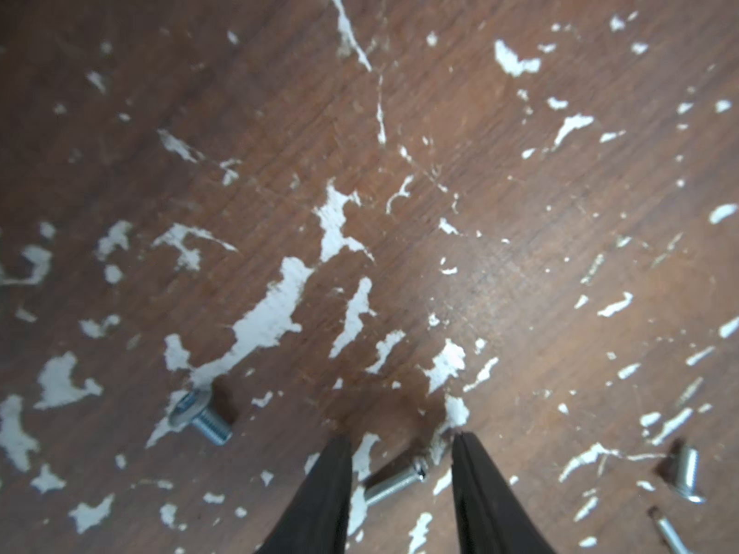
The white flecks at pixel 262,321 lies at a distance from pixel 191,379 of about 1.0 in.
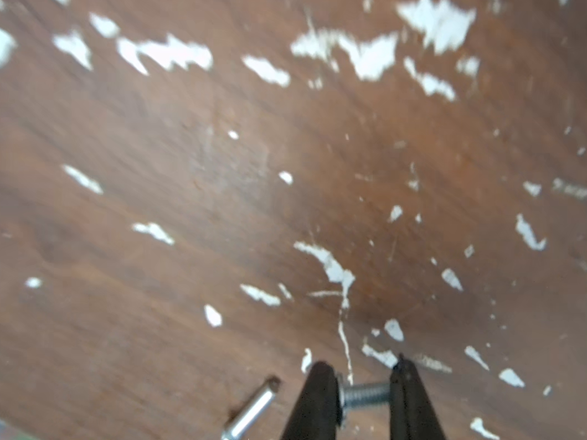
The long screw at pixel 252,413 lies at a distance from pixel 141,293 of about 1.9 in.
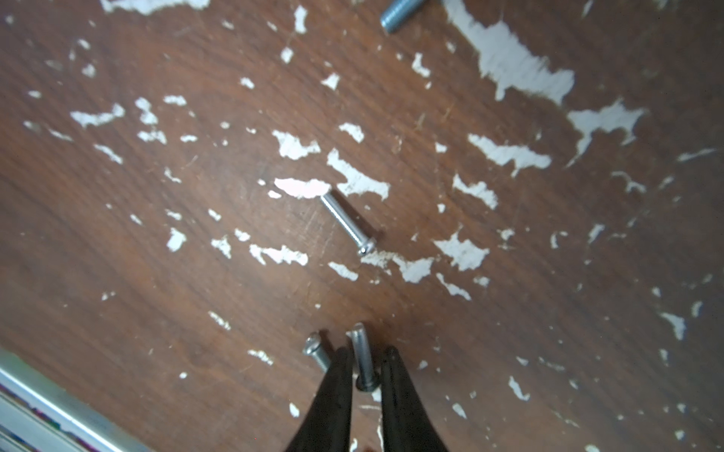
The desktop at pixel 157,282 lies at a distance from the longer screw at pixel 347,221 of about 3.2 in.
